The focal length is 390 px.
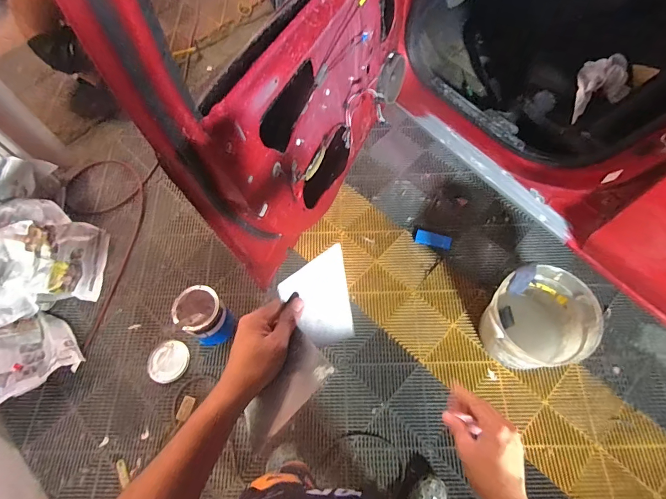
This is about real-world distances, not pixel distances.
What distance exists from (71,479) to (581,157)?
1821 mm

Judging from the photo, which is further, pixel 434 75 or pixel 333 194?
pixel 434 75

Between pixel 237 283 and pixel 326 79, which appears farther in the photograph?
pixel 237 283

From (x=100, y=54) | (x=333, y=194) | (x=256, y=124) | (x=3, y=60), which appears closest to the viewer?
(x=100, y=54)

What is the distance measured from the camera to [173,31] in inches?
84.98

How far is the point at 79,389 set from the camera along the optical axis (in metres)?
1.333

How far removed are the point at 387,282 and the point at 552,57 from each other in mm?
1081

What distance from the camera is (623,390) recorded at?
1323 mm

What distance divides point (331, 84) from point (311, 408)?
40.51 inches

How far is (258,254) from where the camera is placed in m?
1.111

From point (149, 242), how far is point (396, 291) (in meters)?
1.023

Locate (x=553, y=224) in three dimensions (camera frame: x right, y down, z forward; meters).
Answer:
(0.720, -0.082, 1.276)

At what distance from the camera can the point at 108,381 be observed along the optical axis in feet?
4.477

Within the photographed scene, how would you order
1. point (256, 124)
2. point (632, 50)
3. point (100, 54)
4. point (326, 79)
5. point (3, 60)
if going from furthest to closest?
point (3, 60), point (632, 50), point (326, 79), point (256, 124), point (100, 54)

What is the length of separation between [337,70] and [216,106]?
18.51 inches

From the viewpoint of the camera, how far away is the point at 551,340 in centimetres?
135.0

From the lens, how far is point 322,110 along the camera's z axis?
103.4 centimetres

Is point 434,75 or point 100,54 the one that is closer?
point 100,54

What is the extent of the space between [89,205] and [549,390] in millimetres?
1940

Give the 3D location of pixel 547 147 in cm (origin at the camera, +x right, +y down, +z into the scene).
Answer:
(69.6, -33.0, 126.9)

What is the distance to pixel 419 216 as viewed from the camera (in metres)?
1.674

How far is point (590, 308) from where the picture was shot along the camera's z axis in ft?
3.973

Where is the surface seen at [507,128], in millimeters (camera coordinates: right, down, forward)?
(628, -436, 1406)
